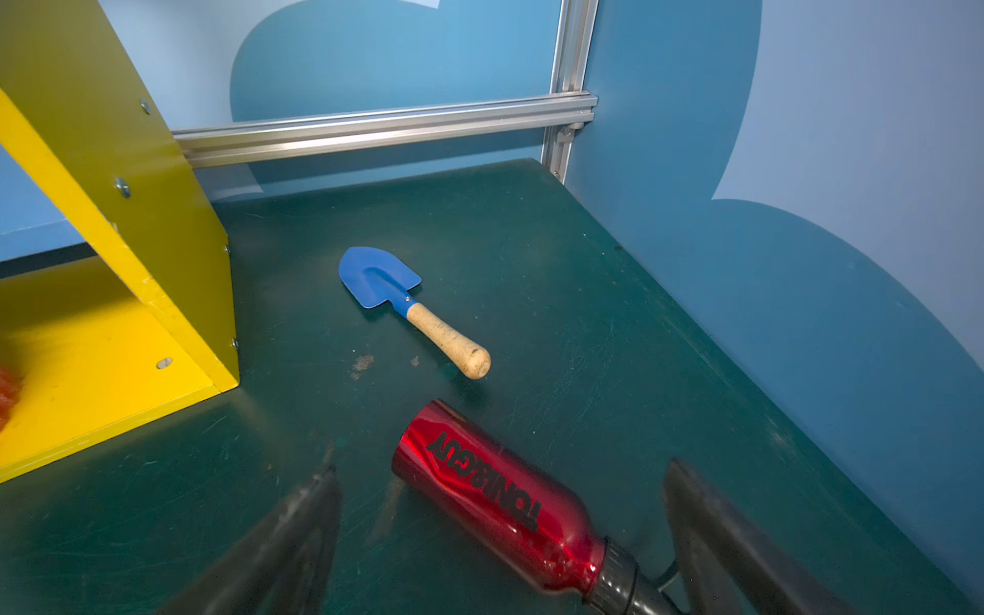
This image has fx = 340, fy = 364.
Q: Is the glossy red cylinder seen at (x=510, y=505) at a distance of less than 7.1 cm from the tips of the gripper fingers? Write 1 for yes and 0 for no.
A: 0
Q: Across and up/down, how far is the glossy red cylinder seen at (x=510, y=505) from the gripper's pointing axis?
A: right: 1.0 cm; down: 8.8 cm
